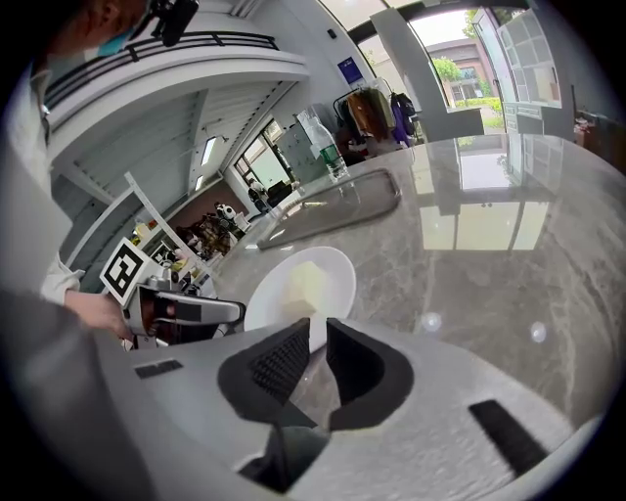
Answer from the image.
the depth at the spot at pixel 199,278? 1686 millimetres
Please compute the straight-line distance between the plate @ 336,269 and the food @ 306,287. 41 millimetres
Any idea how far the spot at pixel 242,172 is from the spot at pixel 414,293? 6156 millimetres
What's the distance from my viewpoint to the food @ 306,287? 149 millimetres
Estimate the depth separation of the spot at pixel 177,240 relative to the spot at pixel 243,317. 820 millimetres
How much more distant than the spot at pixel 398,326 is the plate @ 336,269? 66 millimetres
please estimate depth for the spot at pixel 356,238 210 millimetres
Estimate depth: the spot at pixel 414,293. 113 millimetres
